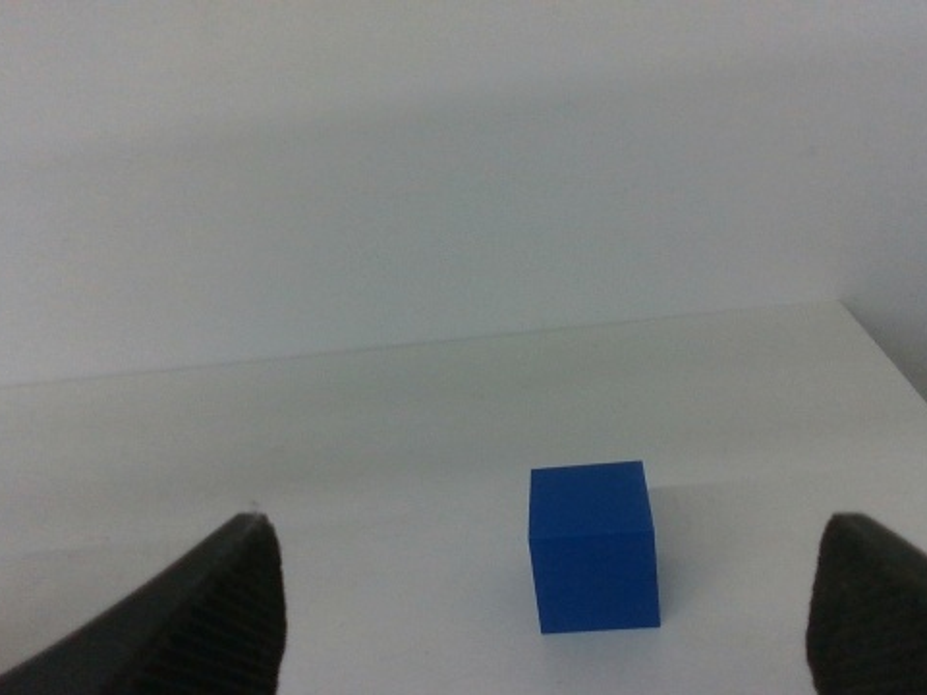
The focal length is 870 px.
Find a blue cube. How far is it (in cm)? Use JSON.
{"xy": [591, 524], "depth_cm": 34.3}
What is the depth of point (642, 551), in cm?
34.0
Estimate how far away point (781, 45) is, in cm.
58.2
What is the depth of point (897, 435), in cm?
48.0
